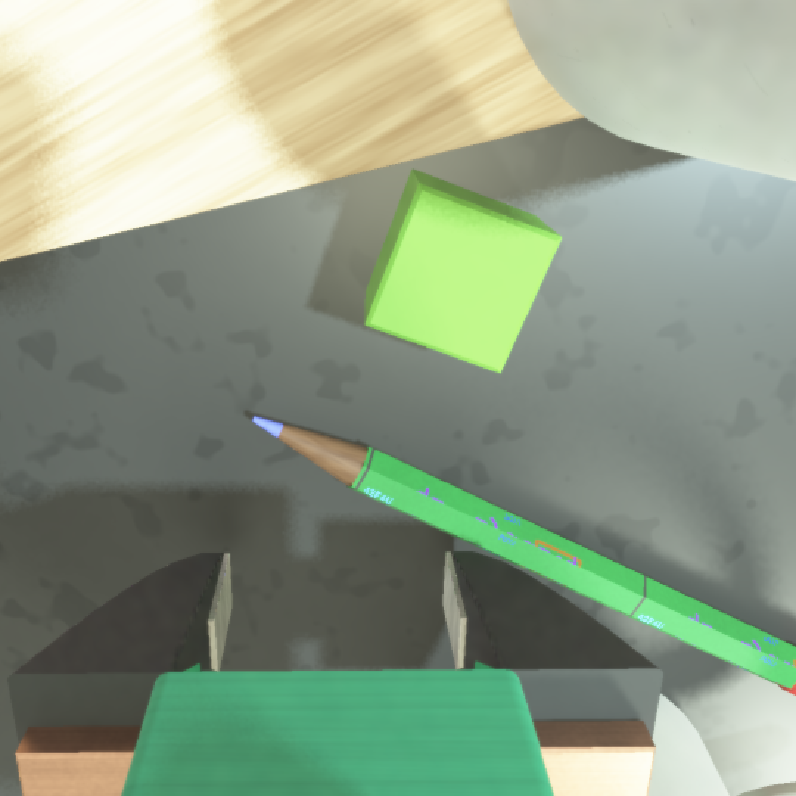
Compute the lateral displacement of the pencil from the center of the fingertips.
48 mm right
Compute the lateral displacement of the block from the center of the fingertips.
20 mm right
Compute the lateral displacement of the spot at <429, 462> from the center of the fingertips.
19 mm right
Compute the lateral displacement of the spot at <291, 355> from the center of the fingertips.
9 mm left
